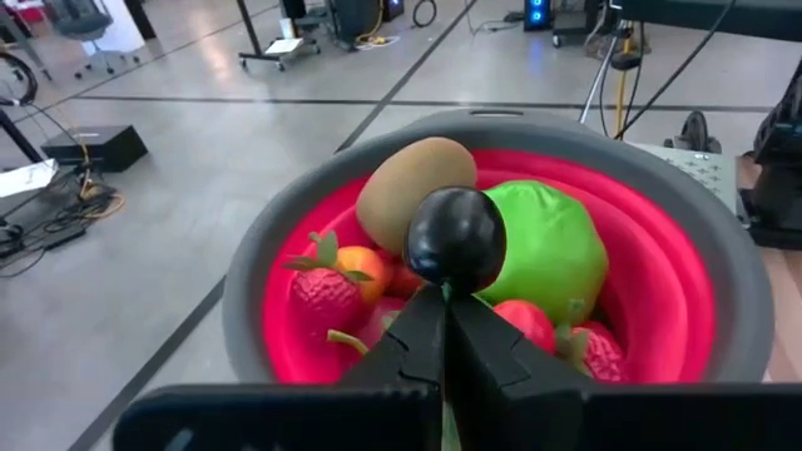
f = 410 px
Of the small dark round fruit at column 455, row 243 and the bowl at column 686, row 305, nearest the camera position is the small dark round fruit.
